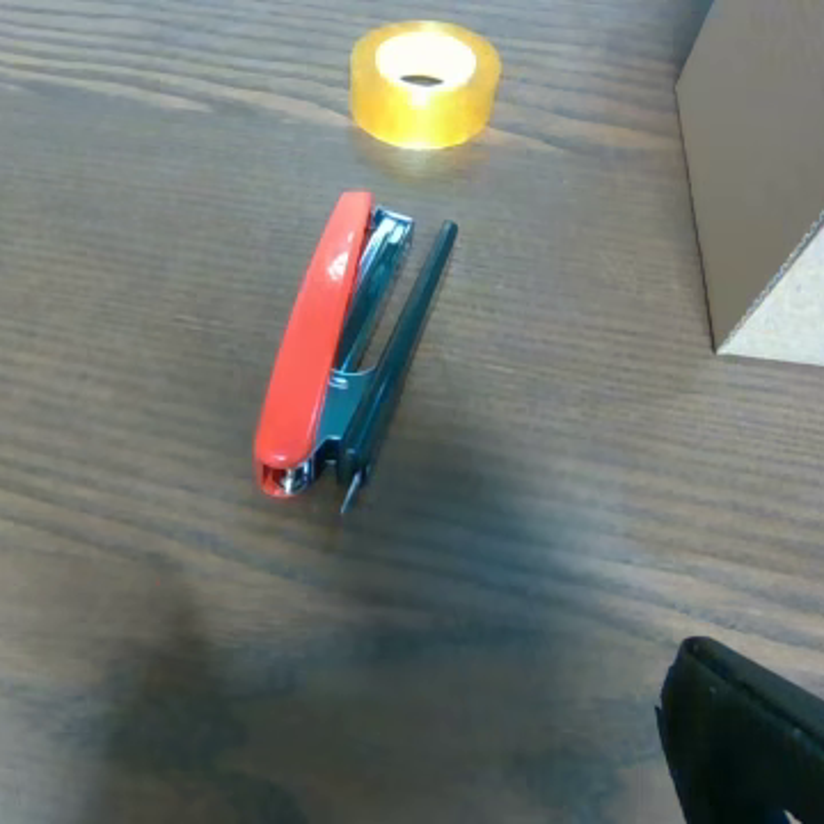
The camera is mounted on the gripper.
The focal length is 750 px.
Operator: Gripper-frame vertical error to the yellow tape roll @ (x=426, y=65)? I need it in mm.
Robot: Up 67 mm.
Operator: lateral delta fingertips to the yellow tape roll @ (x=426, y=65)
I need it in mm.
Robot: Right 44 mm.
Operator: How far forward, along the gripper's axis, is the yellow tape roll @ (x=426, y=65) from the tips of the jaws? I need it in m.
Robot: 0.243 m.
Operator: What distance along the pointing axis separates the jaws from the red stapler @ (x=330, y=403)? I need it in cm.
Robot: 10.7 cm.
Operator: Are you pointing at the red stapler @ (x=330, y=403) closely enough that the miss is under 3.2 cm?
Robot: Yes.
